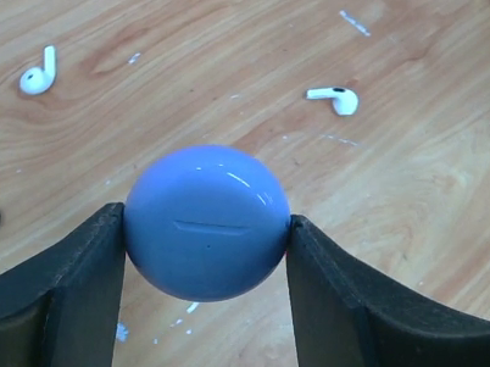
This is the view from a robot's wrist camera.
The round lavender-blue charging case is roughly 4.6 cm across.
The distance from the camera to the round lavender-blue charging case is 12.9 cm.
